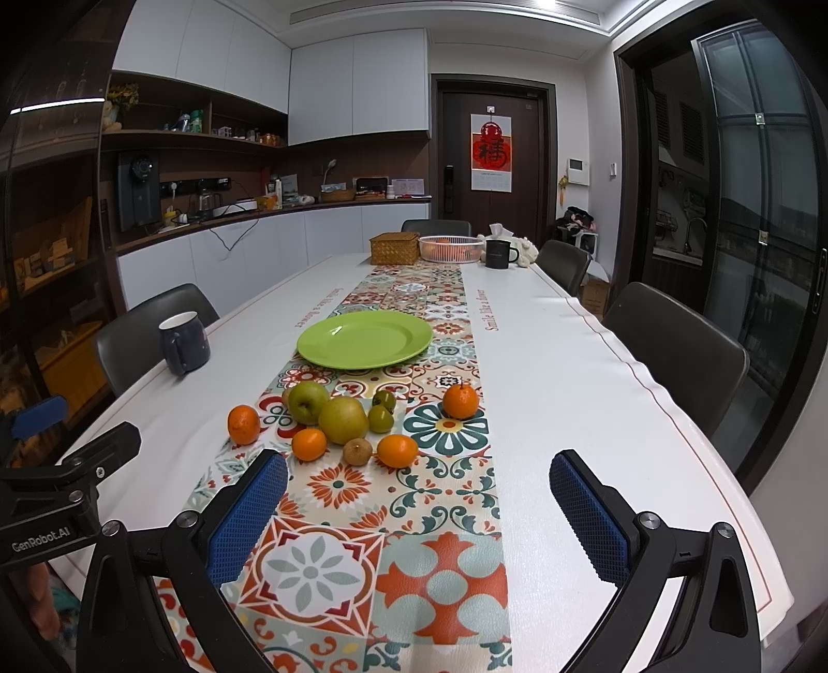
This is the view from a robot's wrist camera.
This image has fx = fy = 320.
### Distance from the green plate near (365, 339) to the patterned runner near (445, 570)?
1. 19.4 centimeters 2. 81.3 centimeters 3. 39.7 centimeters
3. 39.7 centimeters

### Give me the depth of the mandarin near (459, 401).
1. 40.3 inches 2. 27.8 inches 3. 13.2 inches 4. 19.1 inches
3. 13.2 inches

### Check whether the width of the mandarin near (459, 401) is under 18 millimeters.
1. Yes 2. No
2. No

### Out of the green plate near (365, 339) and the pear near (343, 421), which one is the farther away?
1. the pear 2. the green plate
2. the green plate

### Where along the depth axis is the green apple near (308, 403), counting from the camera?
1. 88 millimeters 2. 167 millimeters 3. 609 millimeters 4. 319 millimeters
4. 319 millimeters

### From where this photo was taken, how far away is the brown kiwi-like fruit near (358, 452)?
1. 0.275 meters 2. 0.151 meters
1. 0.275 meters

